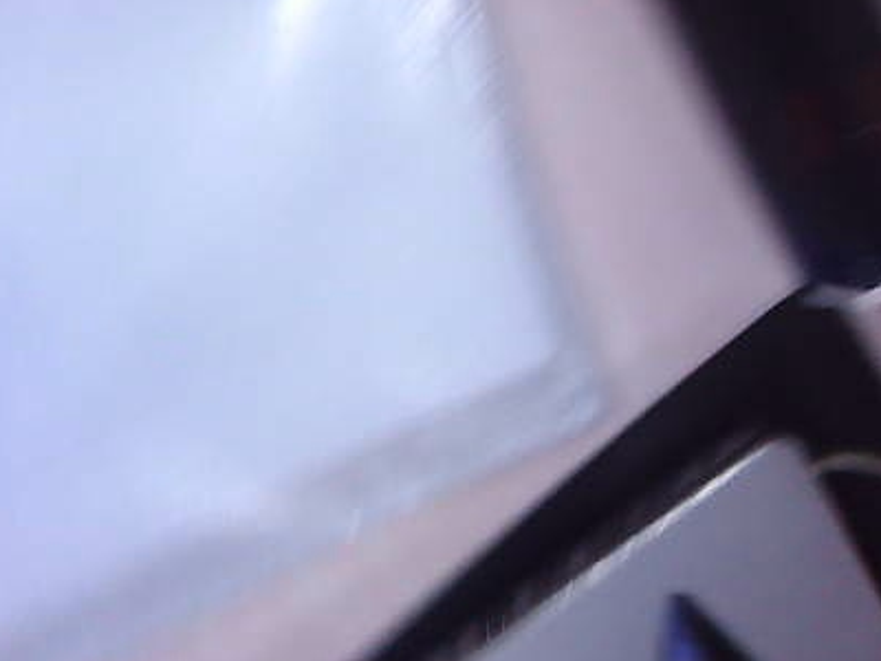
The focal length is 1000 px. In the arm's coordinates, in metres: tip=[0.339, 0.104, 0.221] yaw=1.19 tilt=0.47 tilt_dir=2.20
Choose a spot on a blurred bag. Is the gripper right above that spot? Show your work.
Blurred bag: pixel (102, 203)
Going straight down, the gripper lands at: (174, 251)
Offset right in the image ≈ -0.019 m
Offset up in the image ≈ 0.014 m
Image right, in the arm's axes = (cos(yaw), sin(yaw)) = (cos(1.19), sin(1.19)) = (0.372, 0.928)
Image up, in the arm's axes = (-sin(yaw), cos(yaw)) = (-0.928, 0.372)
Move = offset right × image right + offset up × image up = -0.019 × (0.372, 0.928) + 0.014 × (-0.928, 0.372) = (-0.020, -0.012) m
Target = tip + move = (0.339, 0.104) + (-0.020, -0.012) = (0.319, 0.092) m
Distance to move = √((-0.020)² + (-0.012)²) = 0.023 m
Lined up (within 0.02 m)? 0.023 ≥ 0.02, so no
